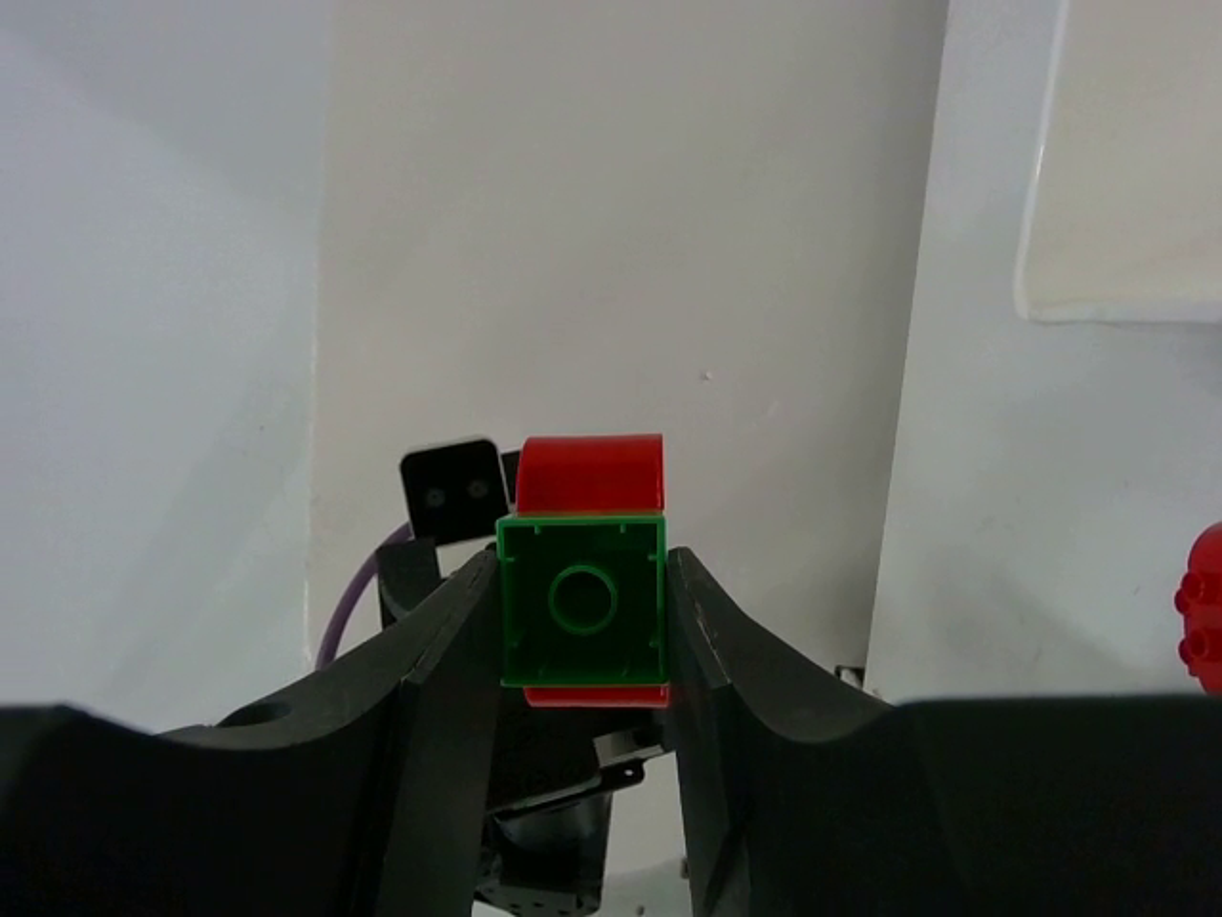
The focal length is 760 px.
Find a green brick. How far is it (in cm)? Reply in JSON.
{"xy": [583, 602], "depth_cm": 14.2}
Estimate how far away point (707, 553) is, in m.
0.753
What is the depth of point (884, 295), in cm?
70.1
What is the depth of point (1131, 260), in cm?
22.2
